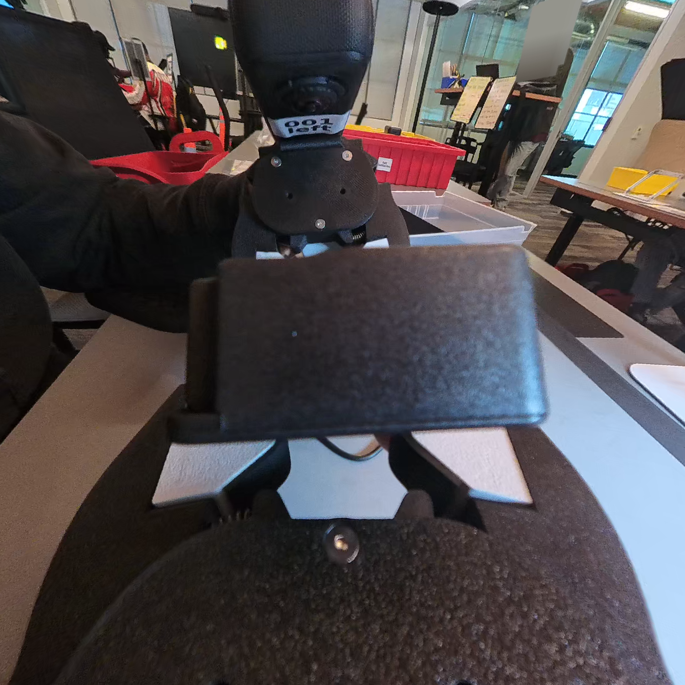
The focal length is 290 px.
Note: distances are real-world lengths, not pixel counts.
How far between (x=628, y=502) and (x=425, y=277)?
31.4 centimetres

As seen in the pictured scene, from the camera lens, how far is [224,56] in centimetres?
436.6

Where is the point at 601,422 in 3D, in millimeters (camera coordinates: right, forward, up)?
(261, 289, -81)

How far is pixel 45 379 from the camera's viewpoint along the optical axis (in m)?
0.262

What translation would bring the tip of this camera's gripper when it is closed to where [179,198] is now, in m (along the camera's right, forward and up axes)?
(-0.161, 0.140, 0.134)

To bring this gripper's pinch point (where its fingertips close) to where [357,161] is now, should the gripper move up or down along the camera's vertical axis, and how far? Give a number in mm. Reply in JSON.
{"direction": "up", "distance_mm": 95}

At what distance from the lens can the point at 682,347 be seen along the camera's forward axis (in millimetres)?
1464

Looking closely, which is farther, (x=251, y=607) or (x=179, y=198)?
(x=179, y=198)

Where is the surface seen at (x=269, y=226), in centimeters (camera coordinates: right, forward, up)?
(-4.1, 16.1, 6.5)

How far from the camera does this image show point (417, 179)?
2.741ft

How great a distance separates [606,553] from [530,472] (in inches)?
0.65

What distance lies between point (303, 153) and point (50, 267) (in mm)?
314

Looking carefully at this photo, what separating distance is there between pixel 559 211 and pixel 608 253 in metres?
1.777

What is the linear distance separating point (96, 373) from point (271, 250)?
9.05 inches

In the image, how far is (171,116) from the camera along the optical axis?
11.421ft

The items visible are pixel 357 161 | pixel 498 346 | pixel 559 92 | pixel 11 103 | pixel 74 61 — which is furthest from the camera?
pixel 559 92

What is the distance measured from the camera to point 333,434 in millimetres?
42

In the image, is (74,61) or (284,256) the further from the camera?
(74,61)

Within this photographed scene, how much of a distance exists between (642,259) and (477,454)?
239.5cm

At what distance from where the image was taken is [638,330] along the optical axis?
17.39 inches

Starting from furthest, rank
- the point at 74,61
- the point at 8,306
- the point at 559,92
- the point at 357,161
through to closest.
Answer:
the point at 559,92 > the point at 74,61 > the point at 8,306 > the point at 357,161

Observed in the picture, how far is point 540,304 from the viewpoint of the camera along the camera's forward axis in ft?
1.555

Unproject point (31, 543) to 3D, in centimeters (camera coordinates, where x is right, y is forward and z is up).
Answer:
(-18.2, 16.8, -11.8)

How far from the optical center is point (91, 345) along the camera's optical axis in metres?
0.294

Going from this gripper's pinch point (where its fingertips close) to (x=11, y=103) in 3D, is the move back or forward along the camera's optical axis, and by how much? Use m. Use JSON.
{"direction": "forward", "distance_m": 0.316}

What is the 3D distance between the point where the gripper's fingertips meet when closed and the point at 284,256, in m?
0.059
